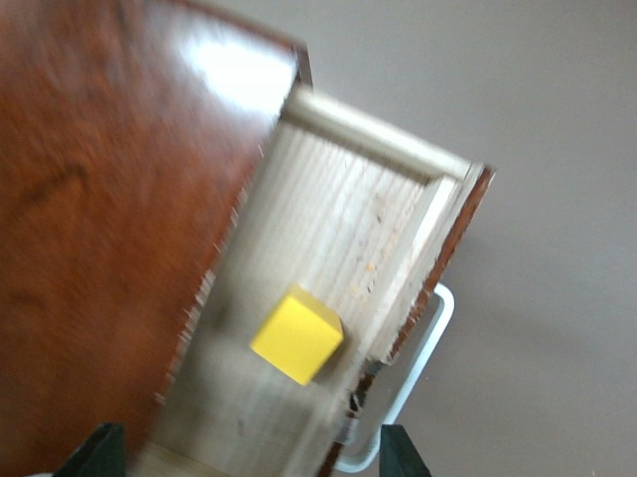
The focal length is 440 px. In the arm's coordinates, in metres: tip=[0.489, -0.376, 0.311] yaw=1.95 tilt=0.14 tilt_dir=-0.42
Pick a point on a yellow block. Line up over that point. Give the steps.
Yellow block: at (298, 337)
Spot straight below the gripper: (287, 324)
Offset right in the picture ≈ 0.007 m
Offset up in the picture ≈ -0.009 m
Picture right, in the arm's axes = (cos(yaw), sin(yaw)) = (cos(1.95), sin(1.95)) = (-0.370, 0.929)
Picture up, in the arm's axes = (-sin(yaw), cos(yaw)) = (-0.929, -0.370)
Move = offset right × picture right + offset up × picture up = 0.007 × (-0.370, 0.929) + (-0.009) × (-0.929, -0.370) = (0.006, 0.010) m
New position = tip + move = (0.489, -0.376) + (0.006, 0.010) = (0.495, -0.366) m
Length of the move = √(0.006² + 0.010²) = 0.012 m
Lined up before moving (within 0.02 m)? 0.012 < 0.02, so yes
